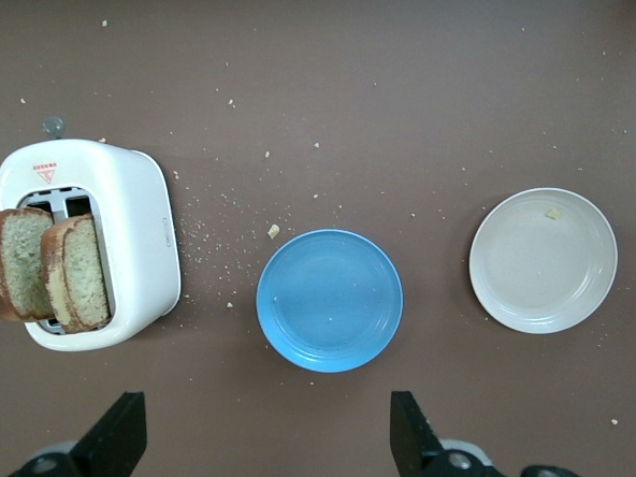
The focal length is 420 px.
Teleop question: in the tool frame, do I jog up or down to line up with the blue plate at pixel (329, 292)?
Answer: down
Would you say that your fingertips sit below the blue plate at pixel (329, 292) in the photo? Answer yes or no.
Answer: yes
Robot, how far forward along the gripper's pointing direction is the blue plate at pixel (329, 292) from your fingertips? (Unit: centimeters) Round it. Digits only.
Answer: 41
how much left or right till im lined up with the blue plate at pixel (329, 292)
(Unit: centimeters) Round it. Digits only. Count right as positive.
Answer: +6
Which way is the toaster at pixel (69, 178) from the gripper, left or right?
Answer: left
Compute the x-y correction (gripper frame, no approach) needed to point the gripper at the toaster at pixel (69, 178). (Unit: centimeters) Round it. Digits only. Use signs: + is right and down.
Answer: -22, -10
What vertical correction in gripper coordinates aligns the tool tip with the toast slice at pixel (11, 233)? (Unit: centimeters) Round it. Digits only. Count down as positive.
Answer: -5
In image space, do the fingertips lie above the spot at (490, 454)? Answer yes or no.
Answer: yes
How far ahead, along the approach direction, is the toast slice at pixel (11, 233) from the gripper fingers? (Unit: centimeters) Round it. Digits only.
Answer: 21
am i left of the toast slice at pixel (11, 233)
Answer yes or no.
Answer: no
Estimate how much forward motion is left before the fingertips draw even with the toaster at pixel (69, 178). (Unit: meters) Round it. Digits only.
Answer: 0.26
